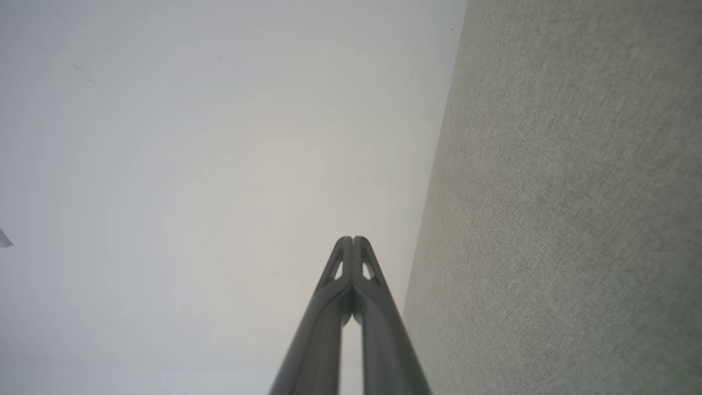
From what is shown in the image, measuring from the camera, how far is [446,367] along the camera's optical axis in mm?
290

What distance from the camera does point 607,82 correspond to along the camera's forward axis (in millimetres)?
120

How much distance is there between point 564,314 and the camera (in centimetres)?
14.7

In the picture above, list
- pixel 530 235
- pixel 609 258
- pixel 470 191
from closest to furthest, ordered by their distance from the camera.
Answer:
pixel 609 258 → pixel 530 235 → pixel 470 191

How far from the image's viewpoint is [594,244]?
5.10 inches

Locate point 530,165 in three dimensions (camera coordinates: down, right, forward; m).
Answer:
(-0.033, 0.115, 0.170)

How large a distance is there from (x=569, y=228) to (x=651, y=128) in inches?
2.28

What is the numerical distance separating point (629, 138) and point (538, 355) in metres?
0.13

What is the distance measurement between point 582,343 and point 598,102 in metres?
0.12

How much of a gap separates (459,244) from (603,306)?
0.458ft

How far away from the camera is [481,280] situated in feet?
0.73

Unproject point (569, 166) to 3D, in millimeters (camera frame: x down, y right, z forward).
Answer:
(-28, 118, 142)

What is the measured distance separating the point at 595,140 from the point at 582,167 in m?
0.01

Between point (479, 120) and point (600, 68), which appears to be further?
point (479, 120)

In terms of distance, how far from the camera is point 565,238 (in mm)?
146

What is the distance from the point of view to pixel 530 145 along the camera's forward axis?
17.0 cm

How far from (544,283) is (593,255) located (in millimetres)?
37

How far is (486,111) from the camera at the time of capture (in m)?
0.22

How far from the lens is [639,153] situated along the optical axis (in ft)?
0.36

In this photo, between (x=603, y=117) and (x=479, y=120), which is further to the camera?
(x=479, y=120)

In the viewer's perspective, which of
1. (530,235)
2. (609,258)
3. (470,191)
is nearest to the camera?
(609,258)

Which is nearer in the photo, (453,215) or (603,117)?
(603,117)

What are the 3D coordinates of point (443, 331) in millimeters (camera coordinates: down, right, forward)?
(126, 104, 299)
